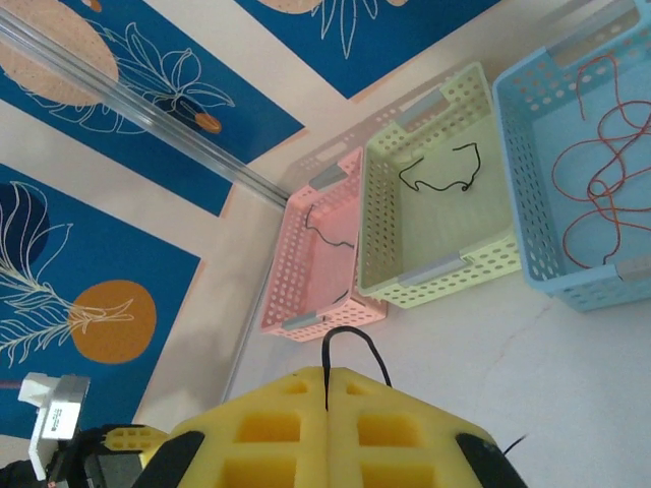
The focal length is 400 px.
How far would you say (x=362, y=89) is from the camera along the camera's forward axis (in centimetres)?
65.8

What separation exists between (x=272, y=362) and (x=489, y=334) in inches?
16.56

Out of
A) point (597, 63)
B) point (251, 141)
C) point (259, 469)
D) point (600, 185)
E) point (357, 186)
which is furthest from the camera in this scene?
point (251, 141)

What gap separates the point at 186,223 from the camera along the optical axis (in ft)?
2.95

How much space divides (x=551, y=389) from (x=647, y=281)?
0.12 m

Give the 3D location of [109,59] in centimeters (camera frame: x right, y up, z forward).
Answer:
(-41.1, 35.4, 75.9)

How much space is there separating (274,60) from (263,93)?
0.09m

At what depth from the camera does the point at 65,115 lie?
781mm

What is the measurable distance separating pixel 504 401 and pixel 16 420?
74.4 centimetres

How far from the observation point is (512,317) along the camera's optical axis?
418 mm

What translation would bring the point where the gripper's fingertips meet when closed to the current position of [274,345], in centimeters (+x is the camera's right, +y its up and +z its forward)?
(-9.4, -15.6, 65.4)

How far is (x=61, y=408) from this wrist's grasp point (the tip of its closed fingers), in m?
0.34

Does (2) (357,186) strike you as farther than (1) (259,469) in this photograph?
Yes

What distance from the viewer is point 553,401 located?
1.156 ft

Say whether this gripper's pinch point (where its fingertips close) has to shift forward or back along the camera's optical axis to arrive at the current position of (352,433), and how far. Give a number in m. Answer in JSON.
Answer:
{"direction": "back", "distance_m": 0.030}

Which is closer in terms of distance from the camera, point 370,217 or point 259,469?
point 259,469

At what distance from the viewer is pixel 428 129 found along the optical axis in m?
0.62

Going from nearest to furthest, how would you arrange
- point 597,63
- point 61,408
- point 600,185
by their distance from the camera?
point 61,408 → point 600,185 → point 597,63

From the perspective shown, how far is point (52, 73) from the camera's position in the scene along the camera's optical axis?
775 mm

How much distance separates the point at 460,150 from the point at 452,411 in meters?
0.36

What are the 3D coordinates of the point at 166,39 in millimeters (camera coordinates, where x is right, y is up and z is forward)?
(-267, 348, 673)

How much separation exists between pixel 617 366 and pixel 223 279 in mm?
770

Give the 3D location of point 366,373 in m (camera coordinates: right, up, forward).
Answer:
(0.058, -0.175, 0.538)

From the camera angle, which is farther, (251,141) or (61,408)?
(251,141)

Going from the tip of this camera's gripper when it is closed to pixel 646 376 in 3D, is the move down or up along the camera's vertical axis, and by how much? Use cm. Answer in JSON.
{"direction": "down", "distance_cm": 7.1}

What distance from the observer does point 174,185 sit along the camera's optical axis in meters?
0.90

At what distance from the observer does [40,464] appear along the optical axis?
33.0 centimetres
